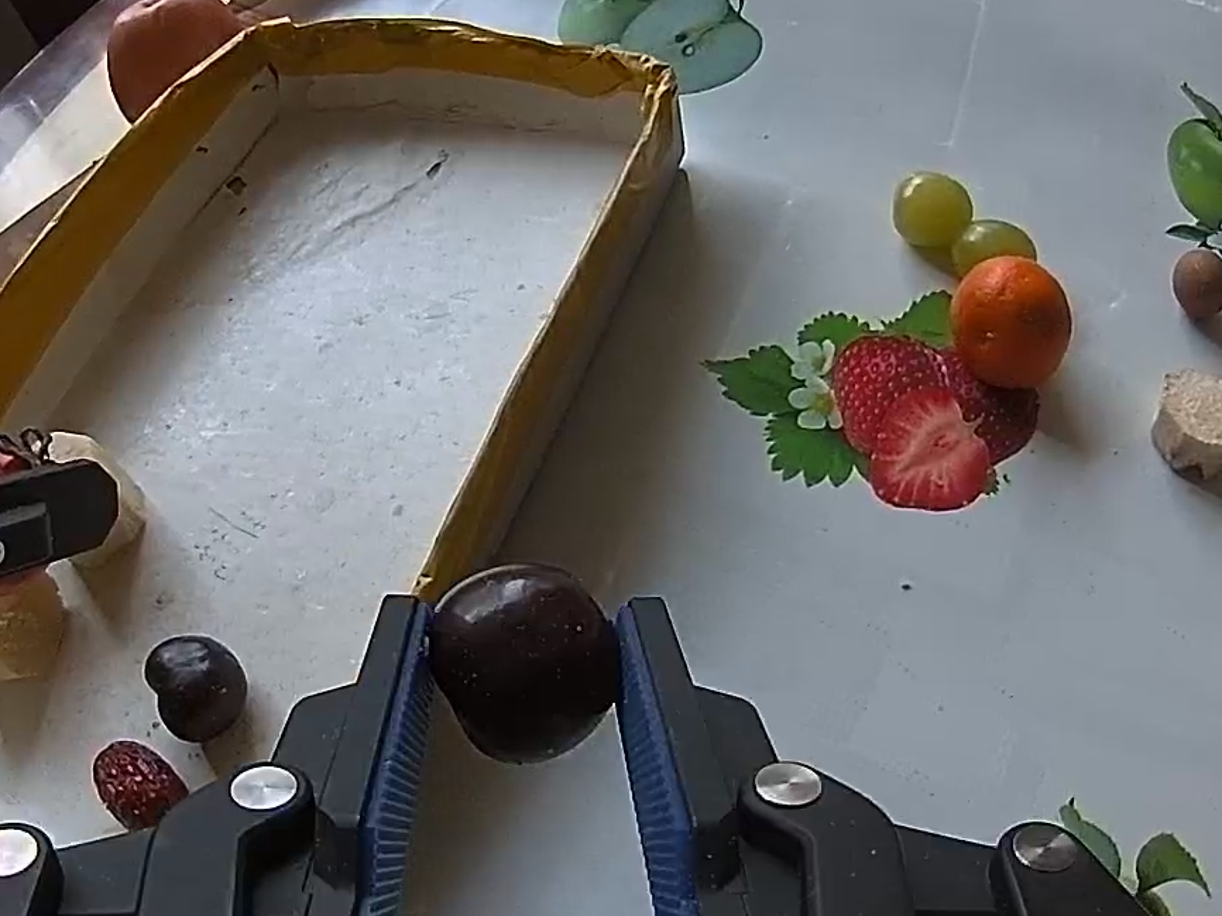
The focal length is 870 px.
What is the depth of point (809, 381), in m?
0.236
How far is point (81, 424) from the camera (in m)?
0.282
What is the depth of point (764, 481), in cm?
22.2
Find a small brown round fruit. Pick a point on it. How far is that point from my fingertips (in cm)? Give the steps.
Where the fingertips would meet: at (523, 639), depth ~ 12.9 cm
Small brown round fruit: at (521, 640), depth ~ 11.1 cm
Ahead = object depth - fingertip depth = 11.1 - 12.9 = -1.8 cm
Right of the fingertips ~ 0.0 cm
Down from the fingertips ~ -0.5 cm
Distance = sqrt(ahead**2 + right**2 + down**2) = sqrt((-1.8)**2 + 0.0**2 + (-0.5)**2) = 1.9 cm
